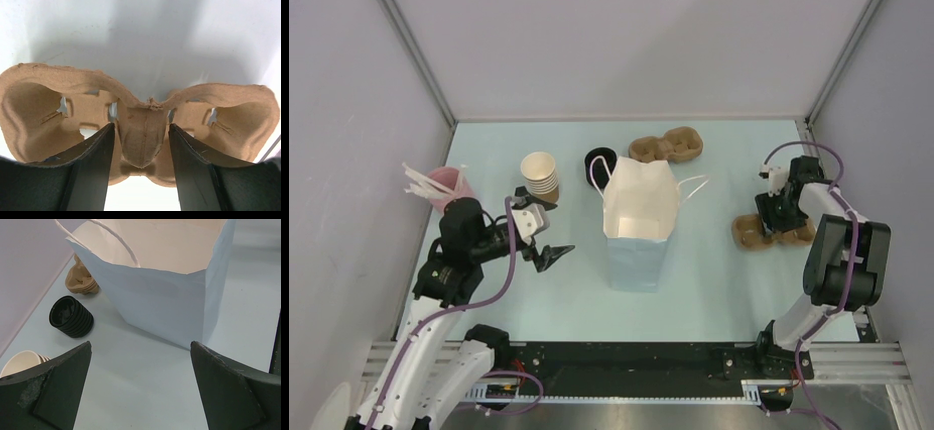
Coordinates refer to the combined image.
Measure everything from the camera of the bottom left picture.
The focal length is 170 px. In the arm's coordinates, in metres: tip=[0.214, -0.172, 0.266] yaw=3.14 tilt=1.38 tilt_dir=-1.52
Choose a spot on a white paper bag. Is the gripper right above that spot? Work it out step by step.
White paper bag: at (162, 302)
Going straight down, the gripper lands at: (175, 388)
Offset right in the picture ≈ 0.014 m, ignoring height (the point only appears left of the landing spot because of the viewpoint)
Offset up in the picture ≈ 0.086 m
Picture right, in the arm's axes = (cos(yaw), sin(yaw)) = (cos(3.14), sin(3.14)) = (-1.000, 0.002)
Picture up, in the arm's axes = (-sin(yaw), cos(yaw)) = (-0.002, -1.000)
Move = offset right × picture right + offset up × picture up = 0.014 × (-1.000, 0.002) + 0.086 × (-0.002, -1.000) = (-0.014, -0.086) m
Target = tip + move = (0.214, -0.172) + (-0.014, -0.086) = (0.200, -0.258) m
Distance to move = √((-0.014)² + (-0.086)²) = 0.087 m
Lined up (within 0.02 m)? 0.087 ≥ 0.02, so no
